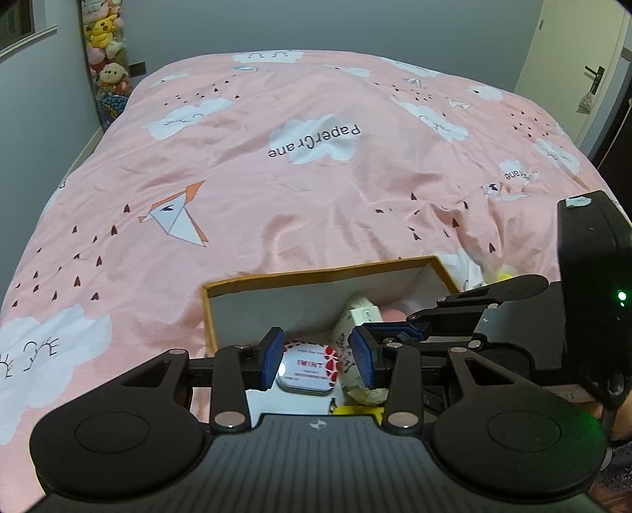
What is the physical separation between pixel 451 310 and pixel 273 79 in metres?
0.622

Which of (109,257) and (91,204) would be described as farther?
(91,204)

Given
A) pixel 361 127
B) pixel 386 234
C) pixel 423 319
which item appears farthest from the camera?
pixel 361 127

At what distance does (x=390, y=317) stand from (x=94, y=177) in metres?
0.518

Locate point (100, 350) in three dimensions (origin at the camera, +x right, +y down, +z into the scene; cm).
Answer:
(-17.5, 7.1, 18.5)

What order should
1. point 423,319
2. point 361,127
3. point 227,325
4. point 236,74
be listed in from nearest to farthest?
point 423,319, point 227,325, point 361,127, point 236,74

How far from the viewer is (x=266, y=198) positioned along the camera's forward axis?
388 mm

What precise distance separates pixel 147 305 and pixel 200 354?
2.87 inches

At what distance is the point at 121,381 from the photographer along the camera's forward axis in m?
0.066

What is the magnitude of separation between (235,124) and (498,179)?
55.9 centimetres

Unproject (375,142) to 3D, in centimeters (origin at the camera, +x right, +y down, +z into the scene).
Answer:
(10.2, -21.1, 48.1)

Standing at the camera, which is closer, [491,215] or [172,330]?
[172,330]

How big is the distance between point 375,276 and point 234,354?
176 millimetres

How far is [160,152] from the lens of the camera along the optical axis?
16.80 inches

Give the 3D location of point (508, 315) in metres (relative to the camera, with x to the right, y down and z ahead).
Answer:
(0.107, 0.029, 0.138)

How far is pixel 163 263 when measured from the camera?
0.278m

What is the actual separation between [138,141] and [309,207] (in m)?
0.367

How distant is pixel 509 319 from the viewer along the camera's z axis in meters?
0.134

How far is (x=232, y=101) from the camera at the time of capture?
53.0 cm

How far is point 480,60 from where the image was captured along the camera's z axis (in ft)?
5.414

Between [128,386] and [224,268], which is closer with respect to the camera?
[128,386]

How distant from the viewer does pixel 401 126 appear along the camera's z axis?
0.505 m

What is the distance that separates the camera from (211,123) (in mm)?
478
